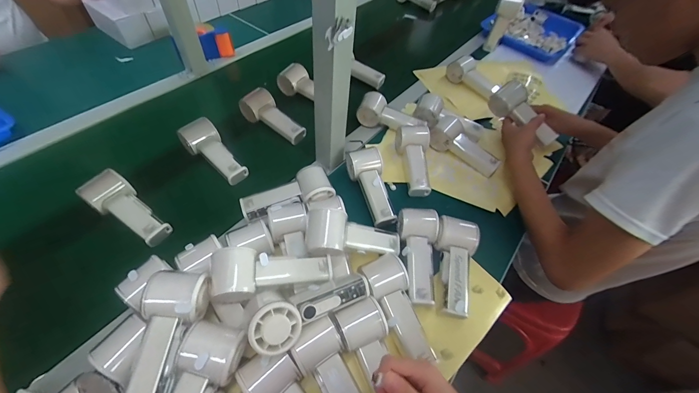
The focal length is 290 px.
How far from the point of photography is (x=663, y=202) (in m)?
0.328

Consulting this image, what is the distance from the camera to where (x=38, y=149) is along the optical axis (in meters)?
0.580

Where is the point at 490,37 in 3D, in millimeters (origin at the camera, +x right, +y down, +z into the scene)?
(447, -502, 928)

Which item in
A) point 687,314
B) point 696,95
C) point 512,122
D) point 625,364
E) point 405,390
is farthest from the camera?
point 625,364

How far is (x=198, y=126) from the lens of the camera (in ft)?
1.798

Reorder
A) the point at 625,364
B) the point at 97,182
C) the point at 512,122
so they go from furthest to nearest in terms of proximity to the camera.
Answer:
the point at 625,364
the point at 512,122
the point at 97,182

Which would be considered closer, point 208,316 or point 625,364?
point 208,316

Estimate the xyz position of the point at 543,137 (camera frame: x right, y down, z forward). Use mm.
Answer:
(417, -127, 630)

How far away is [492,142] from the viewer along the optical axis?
0.646 m

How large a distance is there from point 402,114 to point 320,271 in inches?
16.11

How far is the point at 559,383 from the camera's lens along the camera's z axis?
3.691 feet

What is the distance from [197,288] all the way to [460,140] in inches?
21.20

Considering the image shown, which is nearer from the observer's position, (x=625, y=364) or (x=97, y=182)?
(x=97, y=182)

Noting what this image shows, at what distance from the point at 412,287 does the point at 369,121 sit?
376 mm

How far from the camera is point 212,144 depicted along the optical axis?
546mm

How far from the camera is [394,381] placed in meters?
0.279

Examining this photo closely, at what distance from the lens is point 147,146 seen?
2.457ft

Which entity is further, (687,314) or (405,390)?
(687,314)

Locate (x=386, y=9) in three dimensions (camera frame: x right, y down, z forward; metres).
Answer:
(0.144, -0.733, 1.151)

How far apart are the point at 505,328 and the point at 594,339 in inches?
19.68

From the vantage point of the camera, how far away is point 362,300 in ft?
1.270

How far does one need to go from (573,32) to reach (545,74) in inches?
8.74

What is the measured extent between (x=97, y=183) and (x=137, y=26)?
53.0 cm
